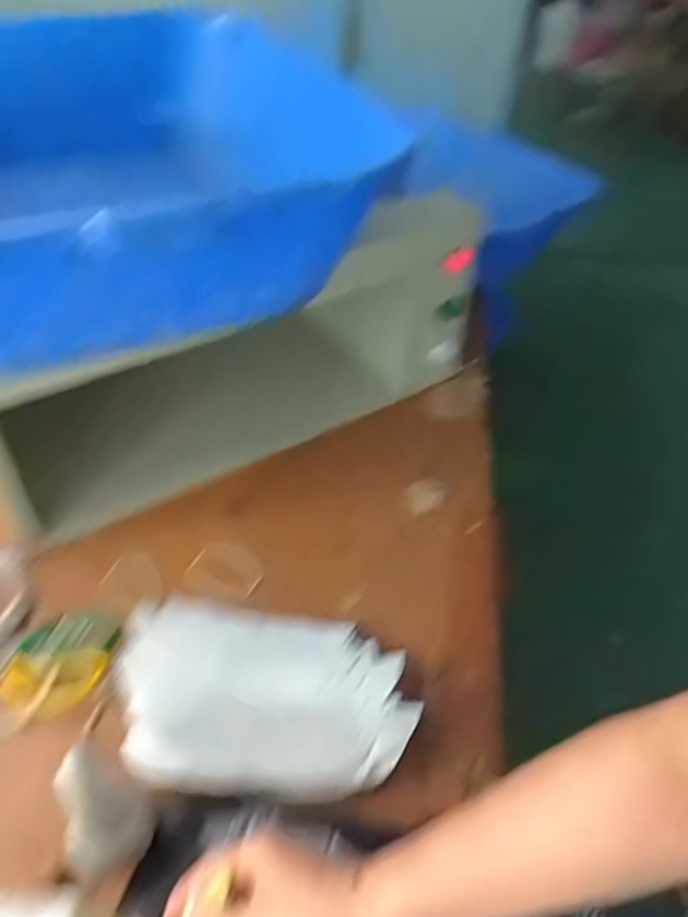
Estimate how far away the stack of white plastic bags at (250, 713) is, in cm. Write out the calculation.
Edges: (114, 674), (422, 713)
True size ≈ 31.0 cm
Size in the image = √((422 − 114)² + (713 − 674)²) = 310 px
Focal length ≈ 670 px
Distance = focal length × true size ÷ size in the image = 670 × 31.0 ÷ 310 = 67.0 cm
